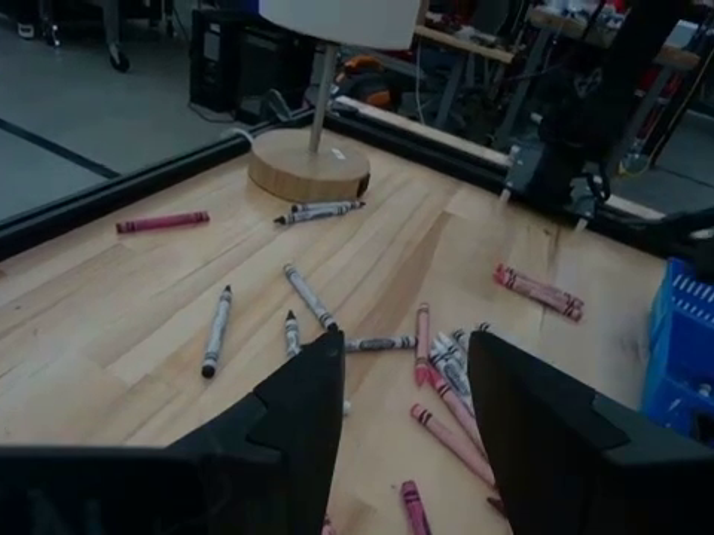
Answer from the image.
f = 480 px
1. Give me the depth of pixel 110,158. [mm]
2209 millimeters.
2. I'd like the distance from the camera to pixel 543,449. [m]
0.071 meters.
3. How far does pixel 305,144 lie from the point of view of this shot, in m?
0.585 meters.
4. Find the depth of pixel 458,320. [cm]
41.8 centimeters.
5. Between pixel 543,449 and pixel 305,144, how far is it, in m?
0.550 meters.
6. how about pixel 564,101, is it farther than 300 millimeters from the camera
Yes.
